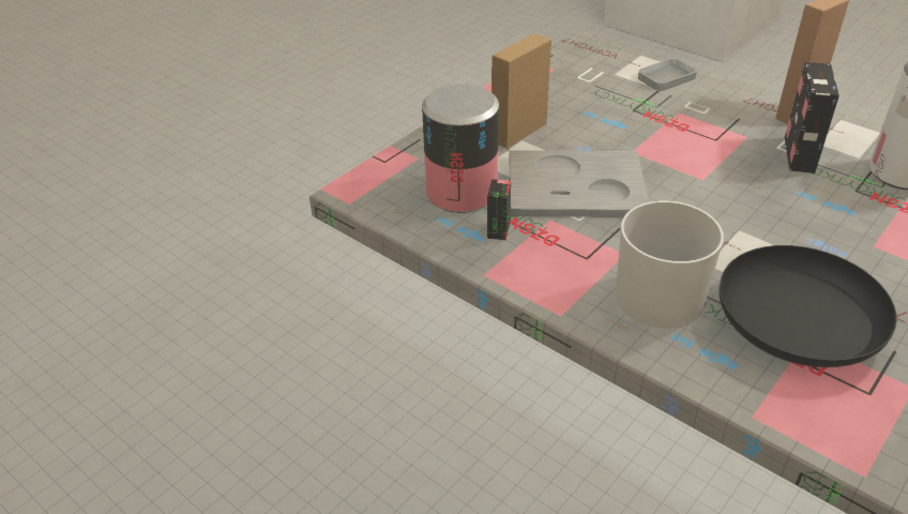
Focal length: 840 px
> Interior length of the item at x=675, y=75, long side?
6.0 centimeters
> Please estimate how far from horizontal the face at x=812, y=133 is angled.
90 degrees
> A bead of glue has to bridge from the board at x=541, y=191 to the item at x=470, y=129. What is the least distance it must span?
1.3 centimeters
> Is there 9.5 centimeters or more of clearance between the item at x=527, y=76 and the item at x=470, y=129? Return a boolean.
false
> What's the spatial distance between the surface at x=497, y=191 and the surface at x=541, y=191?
8.6 centimeters
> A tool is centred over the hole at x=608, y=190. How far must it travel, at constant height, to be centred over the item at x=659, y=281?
15.2 centimeters
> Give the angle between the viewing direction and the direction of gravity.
50 degrees
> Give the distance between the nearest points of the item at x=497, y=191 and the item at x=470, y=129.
2.0 centimeters
